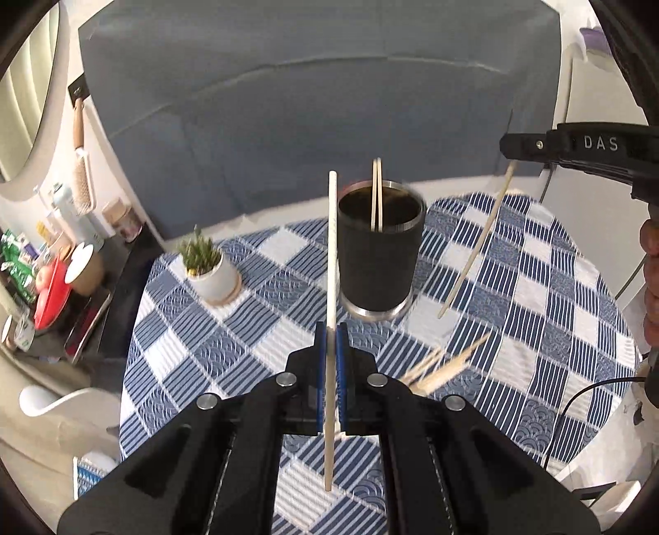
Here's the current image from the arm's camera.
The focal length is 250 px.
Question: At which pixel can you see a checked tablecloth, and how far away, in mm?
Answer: (535, 288), 348 mm

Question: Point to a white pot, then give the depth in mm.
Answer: (210, 271), 365 mm

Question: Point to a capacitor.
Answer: This photo doesn't show any capacitor.

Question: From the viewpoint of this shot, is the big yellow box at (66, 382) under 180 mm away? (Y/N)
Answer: No big yellow box in view, so I can't say.

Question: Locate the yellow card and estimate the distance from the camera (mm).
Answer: I'd need a view that shows the yellow card, and this one doesn't.

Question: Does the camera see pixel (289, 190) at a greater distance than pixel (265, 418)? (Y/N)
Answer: Y

